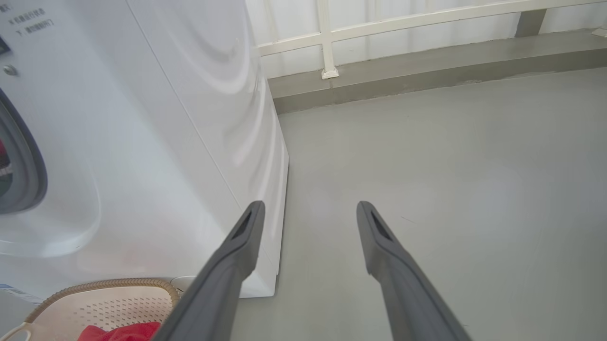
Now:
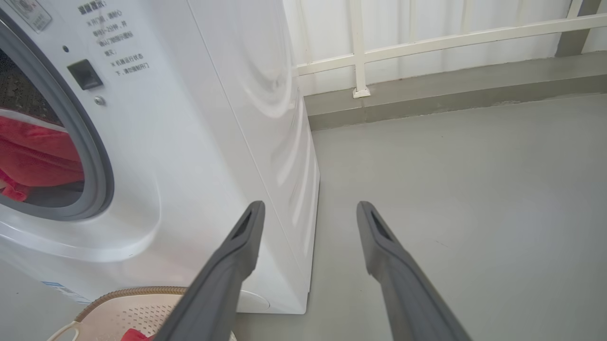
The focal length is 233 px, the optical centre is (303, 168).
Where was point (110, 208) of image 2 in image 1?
[46, 198]
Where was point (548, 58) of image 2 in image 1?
[508, 39]
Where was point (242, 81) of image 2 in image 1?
[181, 48]
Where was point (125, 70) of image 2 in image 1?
[27, 29]
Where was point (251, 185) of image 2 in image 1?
[198, 164]
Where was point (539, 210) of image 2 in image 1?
[496, 183]
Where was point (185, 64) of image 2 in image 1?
[98, 20]
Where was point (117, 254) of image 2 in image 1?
[63, 248]
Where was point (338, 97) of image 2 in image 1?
[306, 78]
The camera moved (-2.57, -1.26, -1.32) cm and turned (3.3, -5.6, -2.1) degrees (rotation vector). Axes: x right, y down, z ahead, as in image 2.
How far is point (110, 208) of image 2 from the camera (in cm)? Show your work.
Match in image 1: (46, 198)
Lens distortion: too large to triangulate
Depth ≈ 31.2 cm
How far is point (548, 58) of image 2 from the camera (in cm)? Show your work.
Match in image 1: (508, 39)
Lens distortion: too large to triangulate
Depth ≈ 89.7 cm
